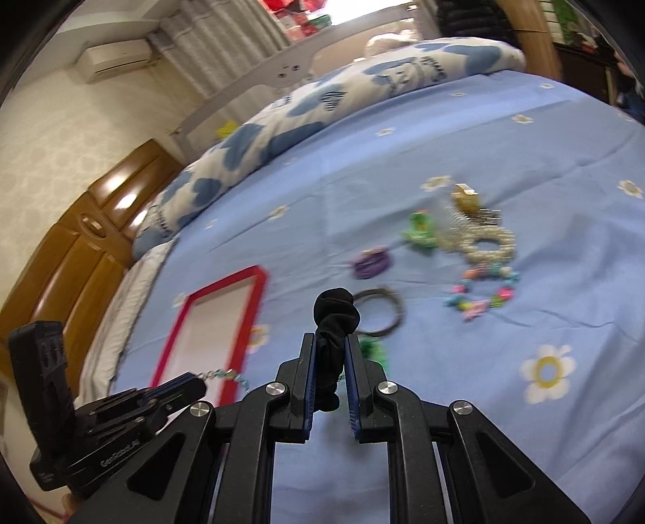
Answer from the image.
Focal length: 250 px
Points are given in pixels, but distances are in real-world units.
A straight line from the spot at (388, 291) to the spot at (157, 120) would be 223.0 centimetres long.
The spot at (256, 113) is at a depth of 131.7 centimetres.
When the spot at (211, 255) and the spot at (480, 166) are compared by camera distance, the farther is the spot at (211, 255).
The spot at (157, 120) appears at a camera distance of 135.8 centimetres.
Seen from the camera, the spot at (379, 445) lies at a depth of 15.8 centimetres.
